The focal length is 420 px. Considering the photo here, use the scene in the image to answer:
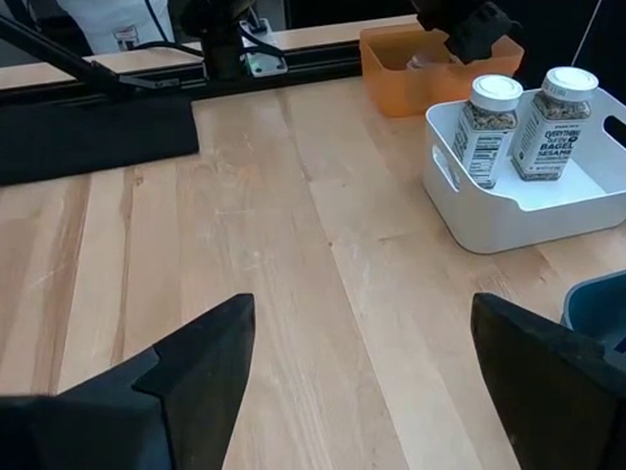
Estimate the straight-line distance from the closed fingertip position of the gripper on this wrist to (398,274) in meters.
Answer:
0.28

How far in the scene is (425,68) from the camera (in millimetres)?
505

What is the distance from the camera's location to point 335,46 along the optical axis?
2.093 ft

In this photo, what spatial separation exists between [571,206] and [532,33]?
1202 mm

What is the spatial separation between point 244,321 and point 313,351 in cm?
24.8

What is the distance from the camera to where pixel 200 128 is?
54.3 cm

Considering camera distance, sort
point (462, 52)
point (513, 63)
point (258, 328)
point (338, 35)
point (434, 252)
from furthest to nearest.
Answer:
point (338, 35) → point (513, 63) → point (462, 52) → point (434, 252) → point (258, 328)

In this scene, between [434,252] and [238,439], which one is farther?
[434,252]

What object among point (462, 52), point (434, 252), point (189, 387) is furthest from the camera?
point (462, 52)

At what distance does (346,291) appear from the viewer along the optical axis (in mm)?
367

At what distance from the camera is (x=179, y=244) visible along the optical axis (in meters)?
0.41

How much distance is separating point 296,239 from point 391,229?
3.69 inches

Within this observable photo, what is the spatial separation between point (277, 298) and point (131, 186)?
228mm

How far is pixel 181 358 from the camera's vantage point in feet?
0.23

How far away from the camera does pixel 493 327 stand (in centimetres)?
9.1

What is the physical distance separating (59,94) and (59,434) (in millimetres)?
658

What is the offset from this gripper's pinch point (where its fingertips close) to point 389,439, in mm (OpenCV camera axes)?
(39, 120, 177)

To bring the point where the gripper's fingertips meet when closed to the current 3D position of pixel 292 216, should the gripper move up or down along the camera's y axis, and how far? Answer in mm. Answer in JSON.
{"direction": "up", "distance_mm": 38}

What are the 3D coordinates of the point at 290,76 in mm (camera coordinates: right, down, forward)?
(-32, -224, 599)

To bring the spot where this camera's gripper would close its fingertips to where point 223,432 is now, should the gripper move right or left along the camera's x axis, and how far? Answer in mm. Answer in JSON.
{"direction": "left", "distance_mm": 31}

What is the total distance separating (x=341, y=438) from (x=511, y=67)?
1.551 feet

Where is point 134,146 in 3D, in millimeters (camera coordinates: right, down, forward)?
(-209, -104, 503)

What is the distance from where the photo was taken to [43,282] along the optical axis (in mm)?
388

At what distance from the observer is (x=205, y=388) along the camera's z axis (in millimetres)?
75

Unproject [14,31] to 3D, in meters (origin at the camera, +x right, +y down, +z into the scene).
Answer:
(-0.342, -0.233, 0.492)

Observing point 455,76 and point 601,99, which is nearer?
point 601,99

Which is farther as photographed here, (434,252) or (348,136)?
(348,136)
